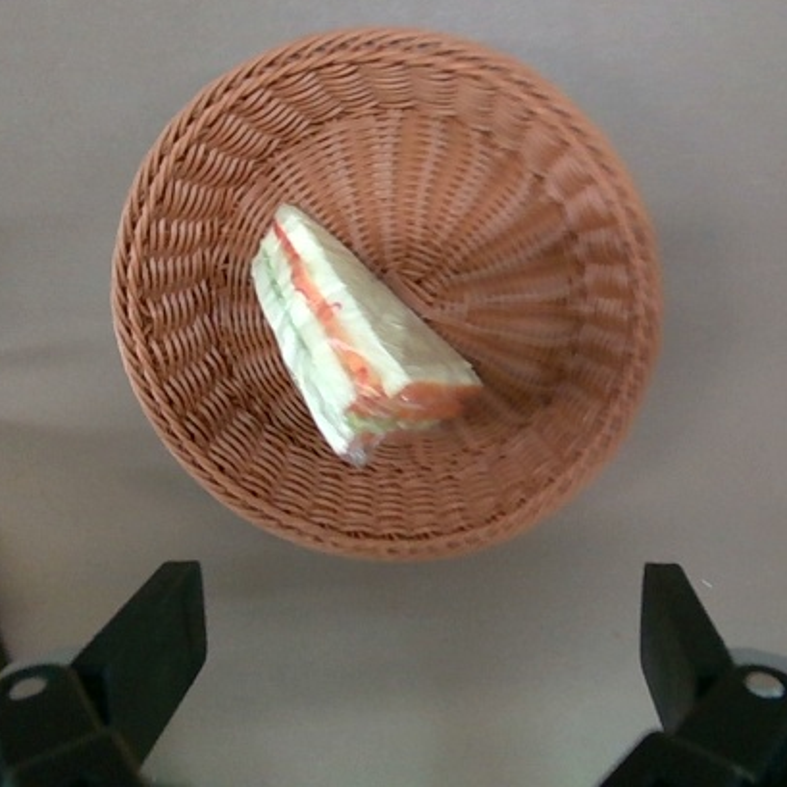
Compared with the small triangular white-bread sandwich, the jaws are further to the right in the image.
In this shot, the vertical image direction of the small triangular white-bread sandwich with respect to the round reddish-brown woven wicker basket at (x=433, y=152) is down.
